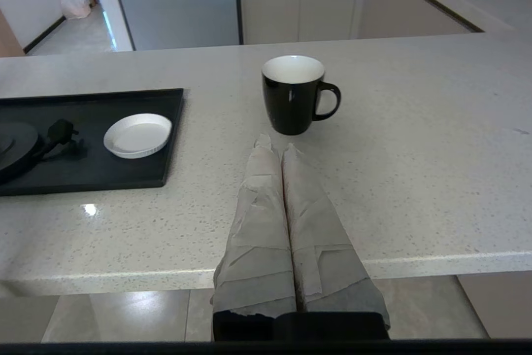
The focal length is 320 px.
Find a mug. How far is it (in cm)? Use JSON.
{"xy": [295, 94], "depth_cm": 43.3}
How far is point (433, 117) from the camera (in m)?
0.51
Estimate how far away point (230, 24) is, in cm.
175.6
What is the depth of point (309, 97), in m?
0.44
